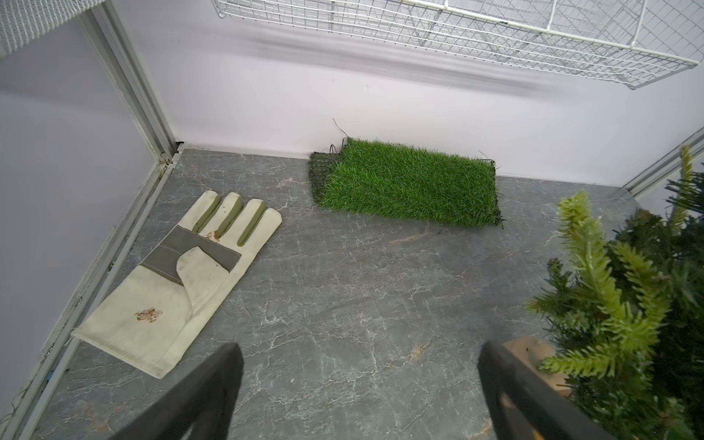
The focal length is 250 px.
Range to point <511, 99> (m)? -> 0.495 meters from the camera.
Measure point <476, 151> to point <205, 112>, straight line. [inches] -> That's roughly 23.1 inches.
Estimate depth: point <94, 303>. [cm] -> Its depth is about 33.3 centimeters.
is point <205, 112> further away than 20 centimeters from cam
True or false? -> True.
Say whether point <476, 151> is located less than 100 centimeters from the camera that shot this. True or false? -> True.
